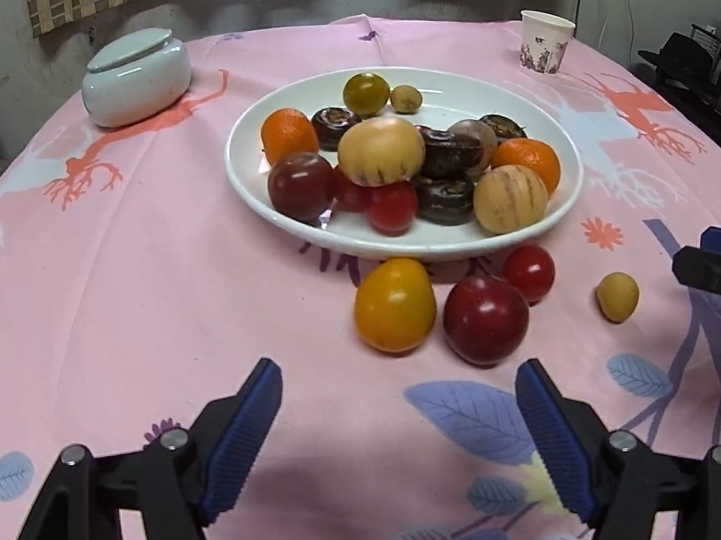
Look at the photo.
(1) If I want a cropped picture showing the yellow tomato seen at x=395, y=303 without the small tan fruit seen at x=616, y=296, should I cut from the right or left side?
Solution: right
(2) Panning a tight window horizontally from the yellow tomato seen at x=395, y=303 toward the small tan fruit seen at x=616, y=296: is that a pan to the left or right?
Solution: right
